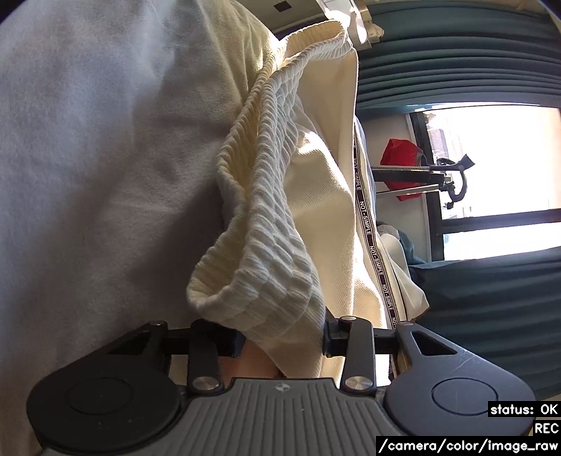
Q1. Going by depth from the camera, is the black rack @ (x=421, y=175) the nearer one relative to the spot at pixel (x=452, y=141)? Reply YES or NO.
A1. YES

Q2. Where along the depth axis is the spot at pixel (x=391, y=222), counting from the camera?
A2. Looks like 5.3 ft.

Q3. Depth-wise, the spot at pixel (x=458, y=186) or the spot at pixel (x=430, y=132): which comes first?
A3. It looks like the spot at pixel (x=458, y=186) is nearer.

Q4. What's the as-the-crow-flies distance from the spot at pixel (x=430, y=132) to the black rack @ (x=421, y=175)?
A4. Around 3.1 ft.

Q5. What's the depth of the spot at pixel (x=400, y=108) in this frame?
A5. Its depth is about 4.4 ft.

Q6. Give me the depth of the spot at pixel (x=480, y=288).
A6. It's 4.4 ft away.

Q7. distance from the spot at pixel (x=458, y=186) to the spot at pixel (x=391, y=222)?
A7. Close to 1.8 ft.

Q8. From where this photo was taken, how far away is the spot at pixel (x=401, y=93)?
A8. I'd estimate 4.3 ft.

